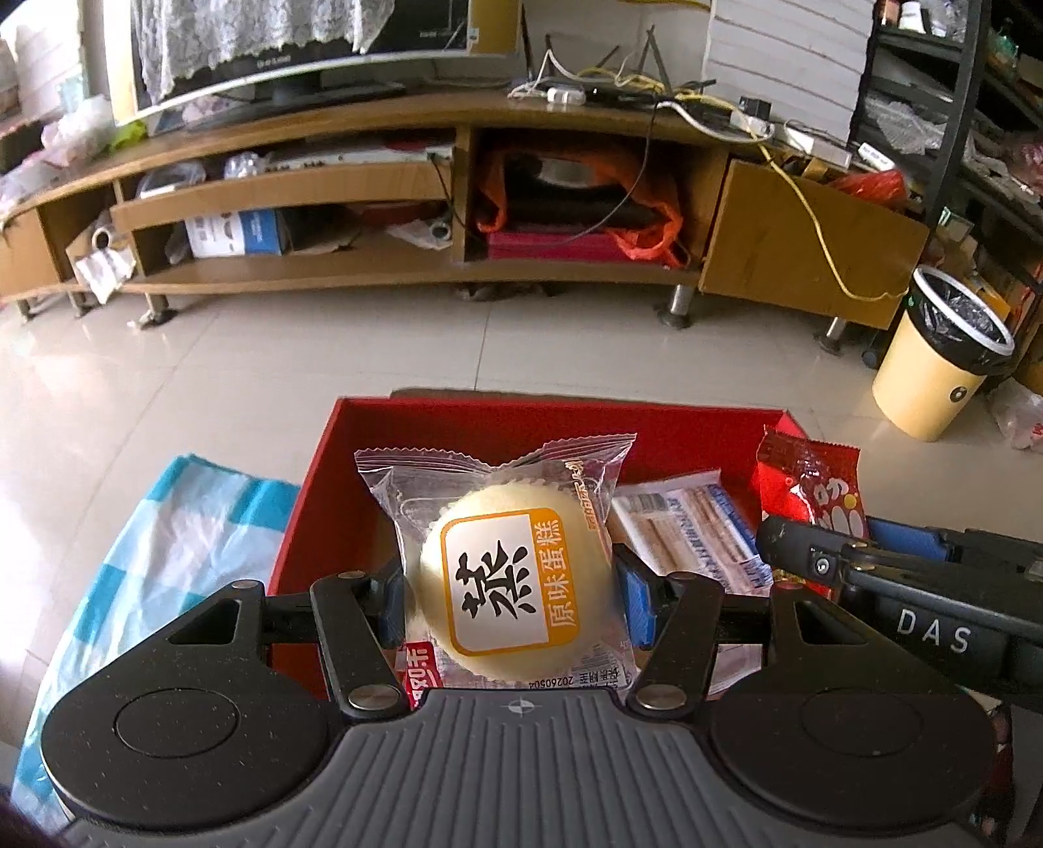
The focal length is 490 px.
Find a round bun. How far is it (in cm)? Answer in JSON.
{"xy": [592, 572], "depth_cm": 11.8}
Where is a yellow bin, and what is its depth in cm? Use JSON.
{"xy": [918, 387], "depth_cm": 68.2}
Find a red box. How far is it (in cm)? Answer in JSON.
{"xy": [338, 528], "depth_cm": 23.1}
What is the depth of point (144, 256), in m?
0.731
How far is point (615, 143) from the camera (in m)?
0.675
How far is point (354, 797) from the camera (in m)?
0.041
